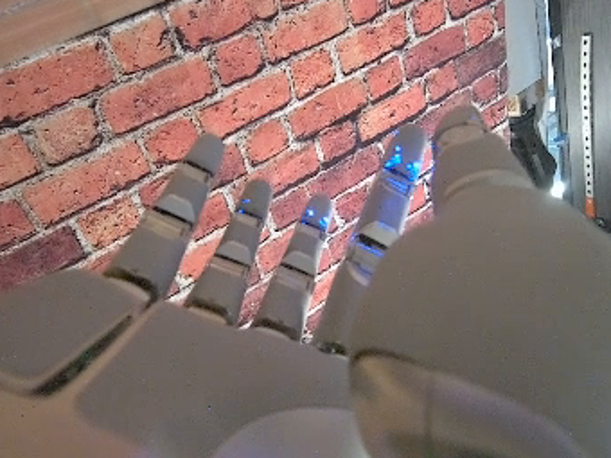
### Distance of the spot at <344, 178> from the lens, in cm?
Approximately 84.8cm

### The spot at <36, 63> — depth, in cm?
Approximately 56.6cm

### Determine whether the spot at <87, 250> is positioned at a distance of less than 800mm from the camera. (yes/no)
Yes

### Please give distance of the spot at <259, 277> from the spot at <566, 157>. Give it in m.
Approximately 1.980m

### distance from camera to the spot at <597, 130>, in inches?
Approximately 74.9in

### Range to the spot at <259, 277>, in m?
Approximately 0.817m

